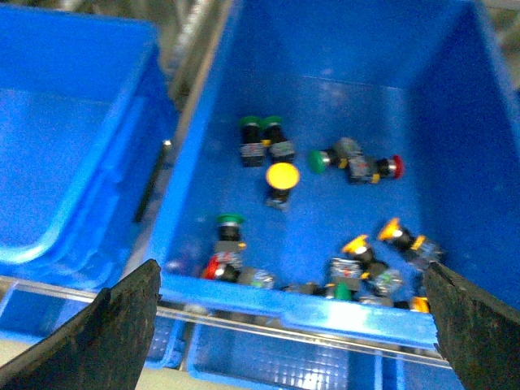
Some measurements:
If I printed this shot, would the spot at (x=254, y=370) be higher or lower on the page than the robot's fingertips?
lower
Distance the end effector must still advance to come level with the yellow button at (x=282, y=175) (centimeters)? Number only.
31.5
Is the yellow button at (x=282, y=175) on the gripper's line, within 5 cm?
nope
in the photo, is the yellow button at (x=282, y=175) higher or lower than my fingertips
higher
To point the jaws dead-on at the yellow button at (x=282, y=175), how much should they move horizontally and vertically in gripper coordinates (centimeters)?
2.2 right, 12.1 down
